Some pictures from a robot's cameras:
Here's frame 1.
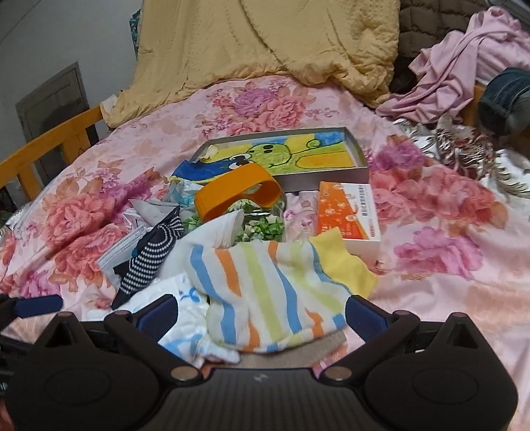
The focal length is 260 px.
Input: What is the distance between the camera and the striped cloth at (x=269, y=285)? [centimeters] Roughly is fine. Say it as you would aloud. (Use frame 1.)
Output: Twenty-two centimetres.
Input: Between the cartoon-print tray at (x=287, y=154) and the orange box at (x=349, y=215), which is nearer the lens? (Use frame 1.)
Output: The orange box.
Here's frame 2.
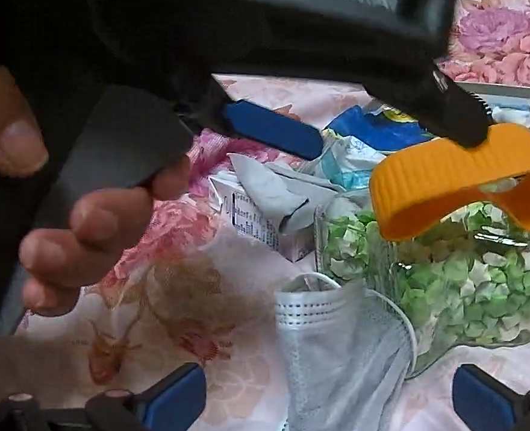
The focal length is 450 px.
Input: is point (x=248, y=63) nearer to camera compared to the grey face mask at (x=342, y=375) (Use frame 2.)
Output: Yes.
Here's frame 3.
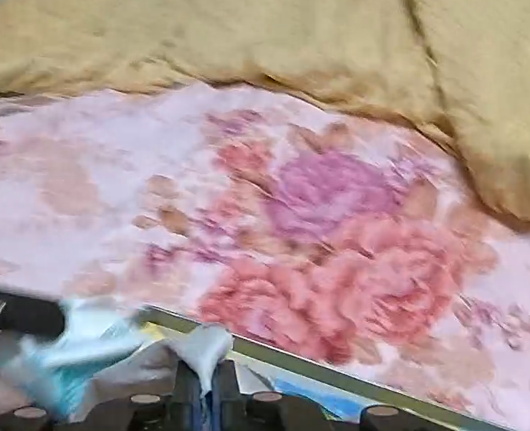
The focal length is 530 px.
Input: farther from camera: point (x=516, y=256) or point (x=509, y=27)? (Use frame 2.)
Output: Point (x=509, y=27).
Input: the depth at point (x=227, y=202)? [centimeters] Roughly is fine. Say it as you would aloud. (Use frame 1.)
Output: Twenty-eight centimetres.
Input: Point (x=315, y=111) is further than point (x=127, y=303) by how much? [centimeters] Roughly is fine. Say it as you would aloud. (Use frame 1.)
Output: Fifty centimetres.
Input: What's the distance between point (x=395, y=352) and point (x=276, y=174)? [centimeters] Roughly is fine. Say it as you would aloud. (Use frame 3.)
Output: Twenty-three centimetres.
